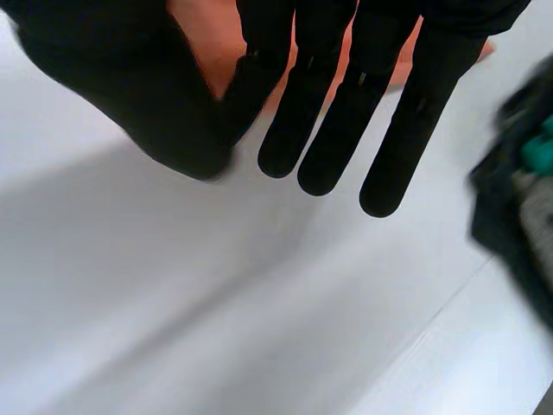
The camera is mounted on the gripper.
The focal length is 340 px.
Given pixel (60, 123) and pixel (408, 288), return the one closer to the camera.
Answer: Pixel (60, 123)
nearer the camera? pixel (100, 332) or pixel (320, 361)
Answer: Pixel (100, 332)
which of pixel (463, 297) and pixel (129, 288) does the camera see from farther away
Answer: Pixel (463, 297)
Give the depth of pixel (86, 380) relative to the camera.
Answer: Around 0.215 m
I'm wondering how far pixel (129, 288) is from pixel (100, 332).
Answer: Around 0.032 m
